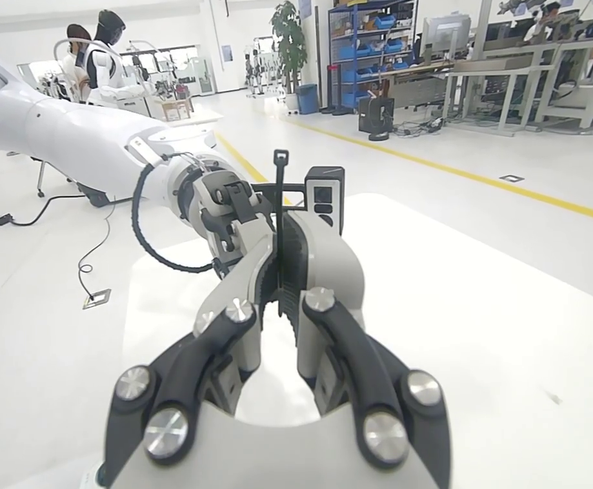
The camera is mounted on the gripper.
Given pixel (x=58, y=412) and pixel (x=217, y=60), return the one farther from the camera.
pixel (x=217, y=60)
Depth to pixel (x=484, y=40), please. Roughly is fine.
approx. 341 cm
How far off is pixel (x=383, y=138) from whoever took this picture? Roughly is fine.
approx. 347 cm
Check which of pixel (x=28, y=451) and pixel (x=300, y=167) is farther from the camera.
pixel (x=300, y=167)
What is the distance between the camera and pixel (x=413, y=166)? Roughly is fine.
approx. 270 cm
